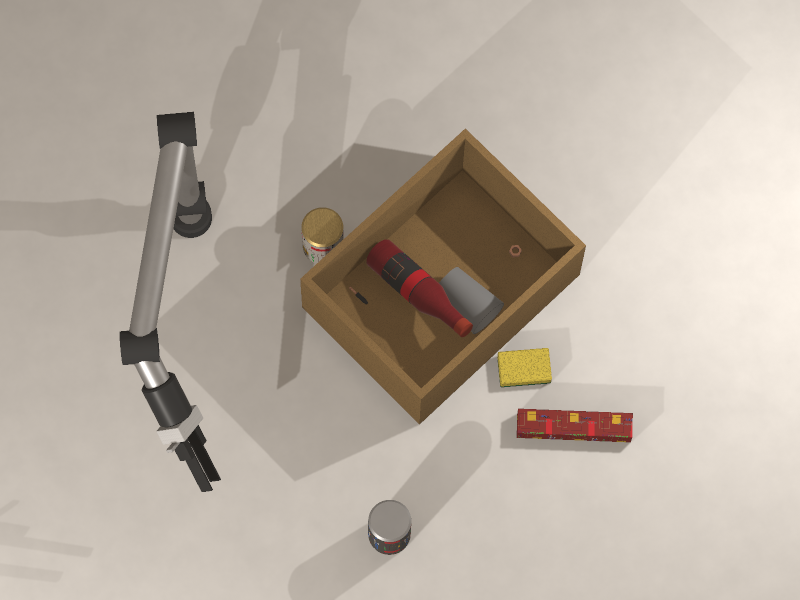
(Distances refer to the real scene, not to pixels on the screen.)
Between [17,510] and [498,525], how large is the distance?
84.0 cm

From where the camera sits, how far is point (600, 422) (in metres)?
5.491

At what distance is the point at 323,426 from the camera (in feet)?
18.113

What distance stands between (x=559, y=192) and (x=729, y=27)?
45.1 cm

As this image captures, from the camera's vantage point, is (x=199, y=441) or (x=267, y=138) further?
(x=267, y=138)

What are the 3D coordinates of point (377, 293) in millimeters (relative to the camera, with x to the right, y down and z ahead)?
(-40, -12, 5591)

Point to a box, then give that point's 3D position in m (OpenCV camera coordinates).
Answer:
[574, 425], at (0.306, 0.220, 5.489)

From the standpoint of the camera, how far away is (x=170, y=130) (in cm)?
519.9

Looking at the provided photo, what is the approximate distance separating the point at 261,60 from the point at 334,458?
0.761 meters

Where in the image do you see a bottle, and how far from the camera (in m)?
(415, 285), 5.505 m

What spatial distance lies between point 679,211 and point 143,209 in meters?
0.964

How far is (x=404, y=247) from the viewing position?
5.616 m

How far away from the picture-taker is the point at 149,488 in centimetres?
548.5

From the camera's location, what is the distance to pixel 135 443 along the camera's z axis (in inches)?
216.87

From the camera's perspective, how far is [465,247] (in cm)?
561.8

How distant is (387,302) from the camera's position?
5.586 meters

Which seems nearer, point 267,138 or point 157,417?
point 157,417

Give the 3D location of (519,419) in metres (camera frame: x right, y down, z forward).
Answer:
(0.209, 0.209, 5.491)
